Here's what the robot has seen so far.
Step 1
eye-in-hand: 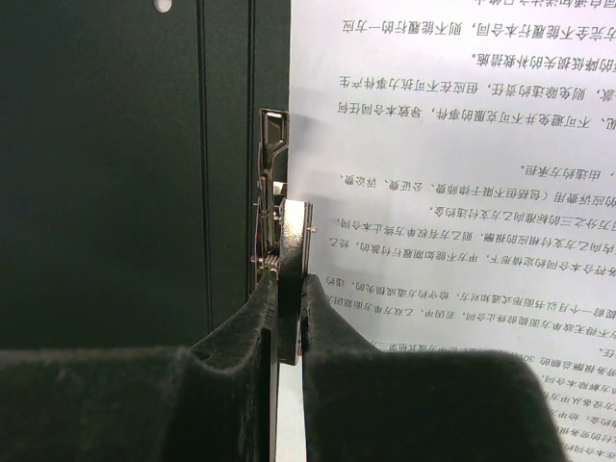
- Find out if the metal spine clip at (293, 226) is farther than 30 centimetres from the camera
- no
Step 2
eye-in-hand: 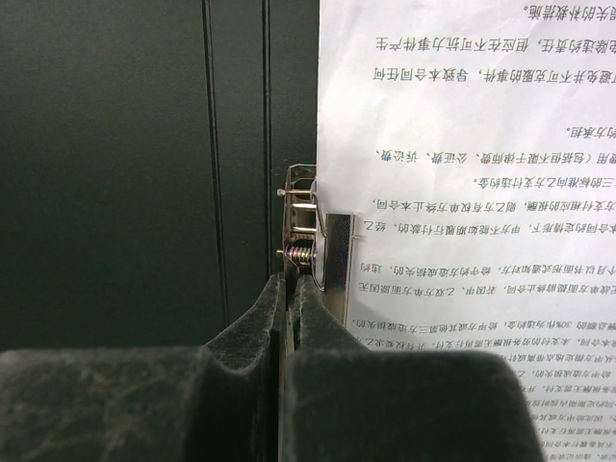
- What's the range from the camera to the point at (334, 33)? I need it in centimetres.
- 12.2 centimetres
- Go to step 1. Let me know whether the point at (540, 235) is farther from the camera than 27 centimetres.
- no
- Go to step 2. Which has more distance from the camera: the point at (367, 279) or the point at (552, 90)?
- the point at (367, 279)
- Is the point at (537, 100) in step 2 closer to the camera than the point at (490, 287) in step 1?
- yes
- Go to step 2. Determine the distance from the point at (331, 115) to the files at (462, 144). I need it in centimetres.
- 4.9 centimetres
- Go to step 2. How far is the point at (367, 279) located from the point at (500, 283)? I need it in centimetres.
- 5.7 centimetres
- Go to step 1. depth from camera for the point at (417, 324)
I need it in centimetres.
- 16.4 centimetres
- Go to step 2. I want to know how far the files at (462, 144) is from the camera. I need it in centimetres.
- 13.7 centimetres
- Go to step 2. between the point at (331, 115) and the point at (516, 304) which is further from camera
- the point at (516, 304)
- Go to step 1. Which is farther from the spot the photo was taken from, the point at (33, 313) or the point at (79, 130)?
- the point at (33, 313)
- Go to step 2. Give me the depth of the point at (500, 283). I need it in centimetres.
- 15.9 centimetres
